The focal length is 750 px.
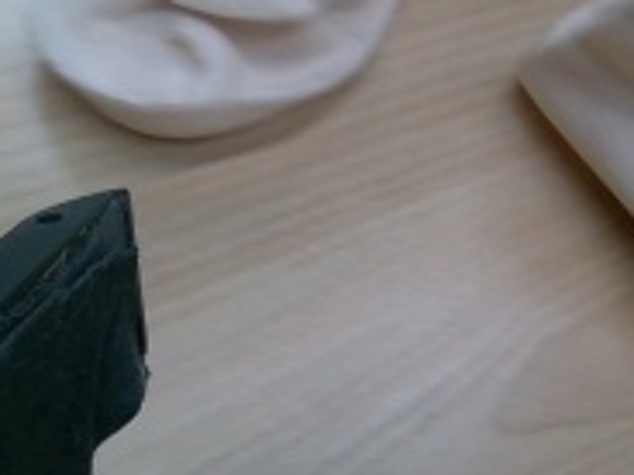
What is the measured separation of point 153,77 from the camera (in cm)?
18.0

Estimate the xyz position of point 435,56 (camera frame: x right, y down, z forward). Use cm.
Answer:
(3.5, -5.3, 21.3)

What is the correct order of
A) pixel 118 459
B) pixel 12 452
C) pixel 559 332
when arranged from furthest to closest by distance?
1. pixel 559 332
2. pixel 118 459
3. pixel 12 452

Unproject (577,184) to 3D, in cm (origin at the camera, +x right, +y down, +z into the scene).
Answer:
(6.8, -1.4, 19.0)

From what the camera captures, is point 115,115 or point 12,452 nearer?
point 12,452

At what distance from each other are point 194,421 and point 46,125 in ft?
0.259

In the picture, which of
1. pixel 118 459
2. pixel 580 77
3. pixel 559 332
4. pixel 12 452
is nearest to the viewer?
pixel 12 452

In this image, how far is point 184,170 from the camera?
0.563 ft

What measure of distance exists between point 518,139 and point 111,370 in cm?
13.9

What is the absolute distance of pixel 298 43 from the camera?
194 mm

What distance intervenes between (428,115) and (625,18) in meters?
0.055

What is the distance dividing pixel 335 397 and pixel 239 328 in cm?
2.3

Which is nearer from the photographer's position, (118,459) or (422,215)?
(118,459)

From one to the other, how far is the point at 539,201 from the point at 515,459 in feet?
0.228

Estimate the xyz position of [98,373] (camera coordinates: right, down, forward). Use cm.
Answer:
(-2.4, 1.5, 8.6)

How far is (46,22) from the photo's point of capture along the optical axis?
0.590ft

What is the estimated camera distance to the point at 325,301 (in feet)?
0.511

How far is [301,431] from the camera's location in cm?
13.8

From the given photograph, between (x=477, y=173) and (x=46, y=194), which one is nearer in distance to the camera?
(x=46, y=194)

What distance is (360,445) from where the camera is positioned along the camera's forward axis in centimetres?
13.8

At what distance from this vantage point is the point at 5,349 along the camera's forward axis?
6.7 cm

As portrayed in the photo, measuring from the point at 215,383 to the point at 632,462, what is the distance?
0.083m

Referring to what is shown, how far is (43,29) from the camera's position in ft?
0.583
